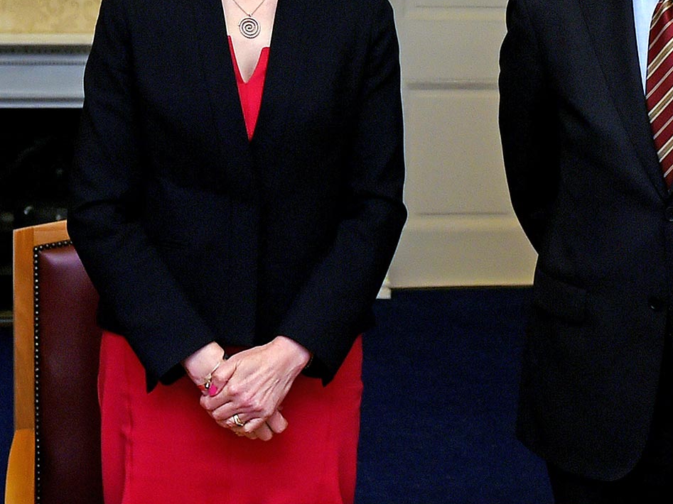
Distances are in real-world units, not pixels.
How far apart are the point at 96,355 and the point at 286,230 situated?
1.30 feet

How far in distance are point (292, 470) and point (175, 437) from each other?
171 mm

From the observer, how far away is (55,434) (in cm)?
210

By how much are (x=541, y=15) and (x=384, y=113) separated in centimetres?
26

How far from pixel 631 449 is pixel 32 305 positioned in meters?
0.89

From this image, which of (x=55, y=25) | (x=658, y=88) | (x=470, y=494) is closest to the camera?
(x=658, y=88)

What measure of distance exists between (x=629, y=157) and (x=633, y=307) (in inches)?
7.8

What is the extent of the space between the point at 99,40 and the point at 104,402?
0.53 m

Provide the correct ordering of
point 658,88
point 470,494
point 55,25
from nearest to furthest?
point 658,88 → point 470,494 → point 55,25

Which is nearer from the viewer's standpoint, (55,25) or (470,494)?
(470,494)

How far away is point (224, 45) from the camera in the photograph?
1.91 metres

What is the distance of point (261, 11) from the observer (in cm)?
197

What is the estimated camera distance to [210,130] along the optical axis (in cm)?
189

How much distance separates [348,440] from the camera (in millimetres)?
2014

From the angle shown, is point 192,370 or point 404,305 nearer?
point 192,370

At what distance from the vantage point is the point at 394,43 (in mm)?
2058

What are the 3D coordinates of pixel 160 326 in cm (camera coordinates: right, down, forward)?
(-24, 10, 186)

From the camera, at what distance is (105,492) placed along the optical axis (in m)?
2.01

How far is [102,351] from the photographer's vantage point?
2.01 metres

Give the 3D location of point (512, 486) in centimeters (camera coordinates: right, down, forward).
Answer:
(47, 63, 383)

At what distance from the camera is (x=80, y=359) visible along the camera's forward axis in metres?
2.10

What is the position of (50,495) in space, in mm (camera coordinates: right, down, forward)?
(-434, 367, 2098)

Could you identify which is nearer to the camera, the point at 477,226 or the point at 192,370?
the point at 192,370
